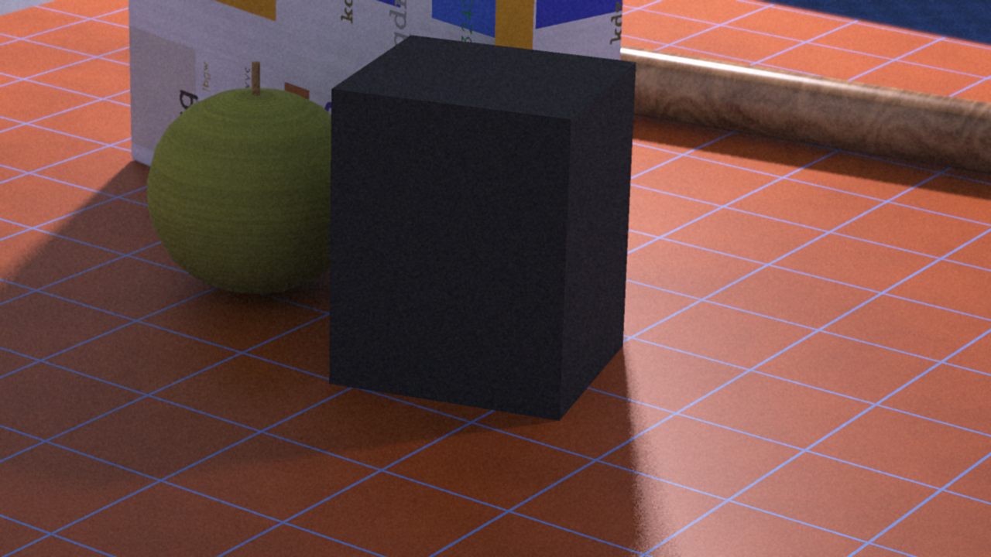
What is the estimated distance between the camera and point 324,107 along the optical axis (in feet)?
2.93

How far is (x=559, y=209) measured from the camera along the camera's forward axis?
75.2cm

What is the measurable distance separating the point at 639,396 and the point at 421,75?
11.0 cm

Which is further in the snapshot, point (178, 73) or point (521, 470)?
point (178, 73)

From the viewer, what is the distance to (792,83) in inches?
39.74

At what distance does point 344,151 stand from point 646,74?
0.28 m

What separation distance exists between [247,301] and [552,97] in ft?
0.47

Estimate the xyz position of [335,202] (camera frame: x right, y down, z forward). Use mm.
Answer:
(-44, -21, 774)

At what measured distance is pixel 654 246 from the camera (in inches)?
35.88

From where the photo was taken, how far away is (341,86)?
30.17 inches

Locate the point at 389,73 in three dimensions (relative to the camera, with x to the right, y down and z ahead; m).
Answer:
(-0.030, -0.057, 0.780)

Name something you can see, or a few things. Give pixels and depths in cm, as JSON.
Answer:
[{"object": "block", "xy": [479, 223], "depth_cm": 76.2}]

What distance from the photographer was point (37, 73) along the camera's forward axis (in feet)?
3.54

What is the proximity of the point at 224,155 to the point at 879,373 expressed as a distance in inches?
7.99

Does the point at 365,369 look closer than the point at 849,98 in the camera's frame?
Yes

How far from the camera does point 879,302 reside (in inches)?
34.16

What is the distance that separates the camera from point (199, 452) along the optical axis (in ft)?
2.45

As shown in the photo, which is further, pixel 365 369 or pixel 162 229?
pixel 162 229
